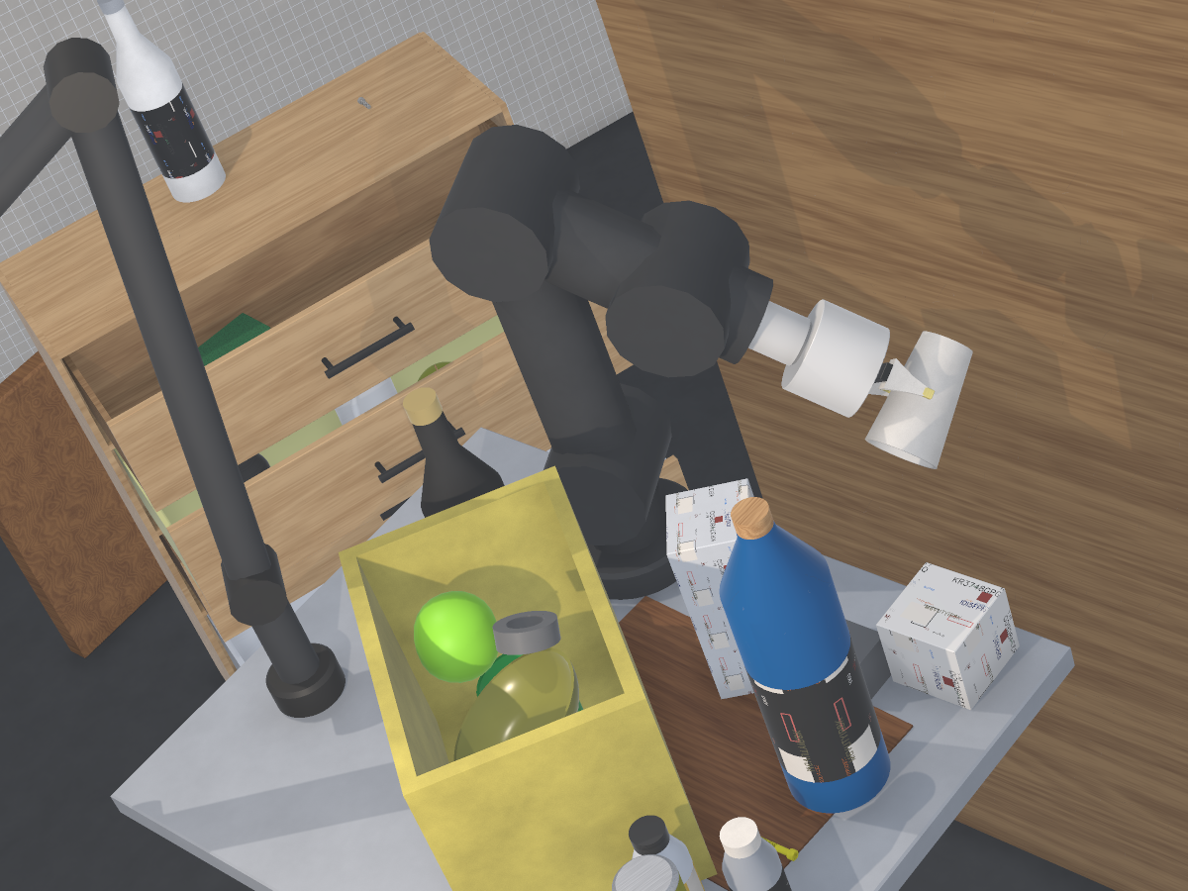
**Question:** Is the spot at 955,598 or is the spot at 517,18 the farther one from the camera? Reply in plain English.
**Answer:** The spot at 517,18 lies farther out.

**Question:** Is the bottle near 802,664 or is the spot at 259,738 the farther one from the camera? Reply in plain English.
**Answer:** The spot at 259,738 lies farther out.

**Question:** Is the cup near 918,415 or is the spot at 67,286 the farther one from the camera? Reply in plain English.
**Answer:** The spot at 67,286 lies farther out.

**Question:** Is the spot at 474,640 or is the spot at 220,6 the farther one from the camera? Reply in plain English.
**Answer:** The spot at 220,6 lies farther out.

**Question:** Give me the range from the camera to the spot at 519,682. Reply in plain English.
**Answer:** I'd say 2.10 m.

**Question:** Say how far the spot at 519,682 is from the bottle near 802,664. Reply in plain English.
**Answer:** Around 0.26 m.

